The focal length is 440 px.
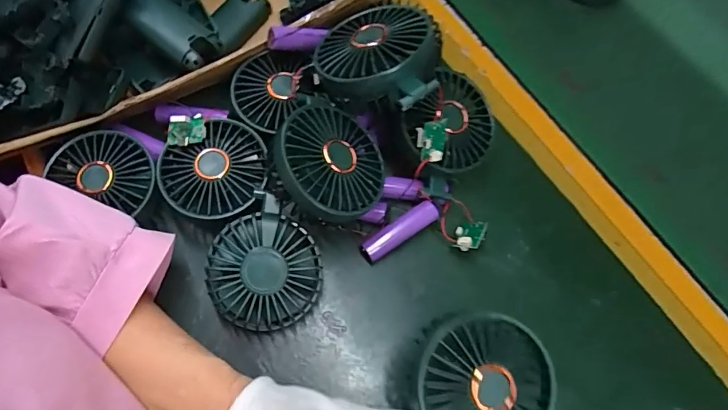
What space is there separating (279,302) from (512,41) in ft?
1.373

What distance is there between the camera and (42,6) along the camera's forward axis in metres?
0.349

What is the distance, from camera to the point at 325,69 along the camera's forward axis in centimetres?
32.8

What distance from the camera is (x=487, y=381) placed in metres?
0.265

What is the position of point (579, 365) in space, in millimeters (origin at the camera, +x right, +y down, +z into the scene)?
(161, 122, 348)

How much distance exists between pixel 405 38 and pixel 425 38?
0.56 inches

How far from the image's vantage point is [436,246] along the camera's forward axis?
377mm

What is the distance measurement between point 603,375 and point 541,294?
0.072m

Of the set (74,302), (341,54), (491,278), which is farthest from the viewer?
(491,278)

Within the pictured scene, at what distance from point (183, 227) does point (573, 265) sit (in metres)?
0.329

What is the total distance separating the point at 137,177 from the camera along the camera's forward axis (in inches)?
13.11

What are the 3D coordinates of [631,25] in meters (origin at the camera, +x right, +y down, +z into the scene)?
(0.277, -0.186, 0.507)

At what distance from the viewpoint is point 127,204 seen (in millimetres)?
326

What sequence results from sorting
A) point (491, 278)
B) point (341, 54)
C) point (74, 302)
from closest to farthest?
point (74, 302) < point (341, 54) < point (491, 278)

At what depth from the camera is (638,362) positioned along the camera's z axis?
14.03 inches

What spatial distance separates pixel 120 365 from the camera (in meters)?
0.266

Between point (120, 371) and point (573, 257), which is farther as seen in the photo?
point (573, 257)

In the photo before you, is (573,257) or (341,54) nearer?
(341,54)

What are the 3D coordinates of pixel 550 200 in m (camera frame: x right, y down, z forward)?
(0.161, -0.002, 0.408)

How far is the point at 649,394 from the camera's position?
349 millimetres

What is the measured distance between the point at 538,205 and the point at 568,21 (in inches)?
9.60

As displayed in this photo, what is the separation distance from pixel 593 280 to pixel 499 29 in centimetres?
31.2
